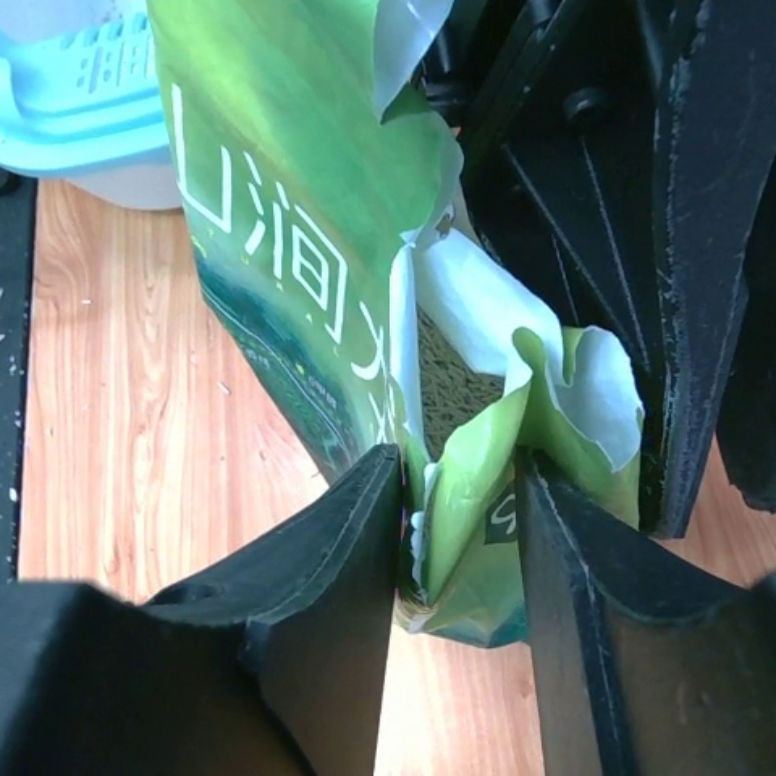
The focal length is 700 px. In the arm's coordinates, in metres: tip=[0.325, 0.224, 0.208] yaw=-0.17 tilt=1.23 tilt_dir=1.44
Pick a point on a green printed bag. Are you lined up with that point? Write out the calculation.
Green printed bag: pixel (406, 348)
Where the gripper would land, going straight down: (435, 468)
Offset right in the picture ≈ -0.001 m
Offset up in the picture ≈ 0.015 m
Picture right, in the arm's axes = (cos(yaw), sin(yaw)) = (cos(-0.17), sin(-0.17)) = (0.986, -0.169)
Picture up, in the arm's axes = (-sin(yaw), cos(yaw)) = (0.169, 0.986)
Move = offset right × picture right + offset up × picture up = -0.001 × (0.986, -0.169) + 0.015 × (0.169, 0.986) = (0.002, 0.015) m
New position = tip + move = (0.325, 0.224) + (0.002, 0.015) = (0.327, 0.239) m
Distance to move = √(0.002² + 0.015²) = 0.015 m
Lined up (within 0.02 m)? 0.015 < 0.02, so yes
